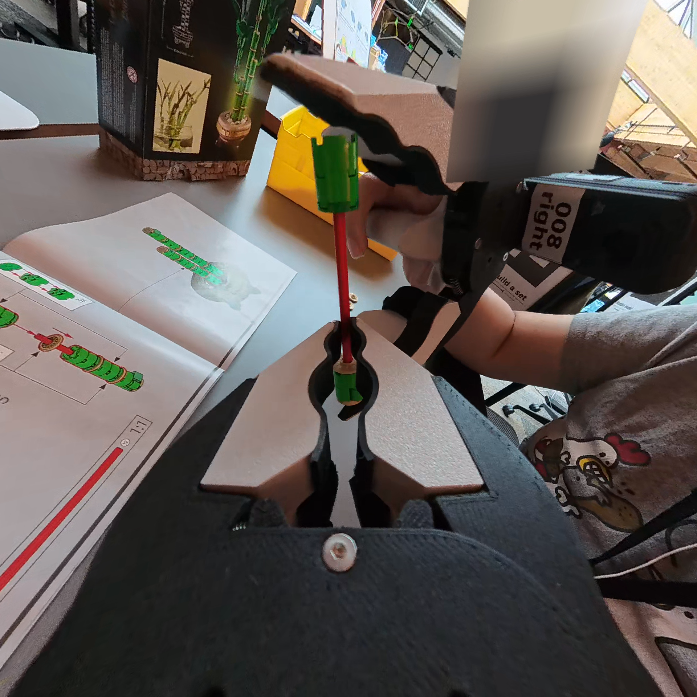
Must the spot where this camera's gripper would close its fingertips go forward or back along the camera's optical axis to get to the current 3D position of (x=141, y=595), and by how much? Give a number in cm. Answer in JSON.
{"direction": "back", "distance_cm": 10.7}

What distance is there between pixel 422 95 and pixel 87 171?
0.37 meters

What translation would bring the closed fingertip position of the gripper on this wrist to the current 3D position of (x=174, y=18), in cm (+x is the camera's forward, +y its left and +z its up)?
(11.1, 15.7, 28.3)

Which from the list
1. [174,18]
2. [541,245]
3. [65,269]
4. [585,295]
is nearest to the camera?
[541,245]

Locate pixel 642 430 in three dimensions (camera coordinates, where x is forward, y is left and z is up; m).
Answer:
(0.286, -0.288, -0.080)

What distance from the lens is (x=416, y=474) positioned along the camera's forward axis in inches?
2.61

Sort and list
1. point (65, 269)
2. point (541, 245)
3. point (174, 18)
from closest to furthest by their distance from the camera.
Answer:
point (541, 245)
point (65, 269)
point (174, 18)

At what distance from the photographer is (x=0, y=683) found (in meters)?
0.11

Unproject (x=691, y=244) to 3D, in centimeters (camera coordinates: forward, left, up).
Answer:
(11.9, -13.9, 4.2)

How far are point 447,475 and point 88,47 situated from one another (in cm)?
294.1

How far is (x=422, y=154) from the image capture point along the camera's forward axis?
116 millimetres

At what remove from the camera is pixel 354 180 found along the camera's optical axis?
102 mm

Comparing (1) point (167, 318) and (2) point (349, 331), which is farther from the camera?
(1) point (167, 318)

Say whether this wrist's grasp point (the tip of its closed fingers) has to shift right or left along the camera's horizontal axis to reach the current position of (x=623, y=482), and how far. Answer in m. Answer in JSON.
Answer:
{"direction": "right", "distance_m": 0.261}

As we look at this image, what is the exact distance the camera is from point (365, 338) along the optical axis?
116mm

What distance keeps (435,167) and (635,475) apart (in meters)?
0.34

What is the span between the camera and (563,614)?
43 millimetres

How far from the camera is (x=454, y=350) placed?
0.42 m

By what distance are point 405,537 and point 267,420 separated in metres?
0.04

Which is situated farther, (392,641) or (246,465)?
(246,465)

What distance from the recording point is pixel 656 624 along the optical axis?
0.732 feet

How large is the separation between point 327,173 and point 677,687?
1.290 ft

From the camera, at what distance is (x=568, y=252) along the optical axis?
0.533 ft

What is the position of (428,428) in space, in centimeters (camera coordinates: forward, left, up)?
(7.8, -2.1, -2.1)

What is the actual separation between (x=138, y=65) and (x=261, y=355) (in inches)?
11.49

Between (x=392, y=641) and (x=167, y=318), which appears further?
(x=167, y=318)

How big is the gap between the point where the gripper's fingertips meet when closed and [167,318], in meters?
0.18
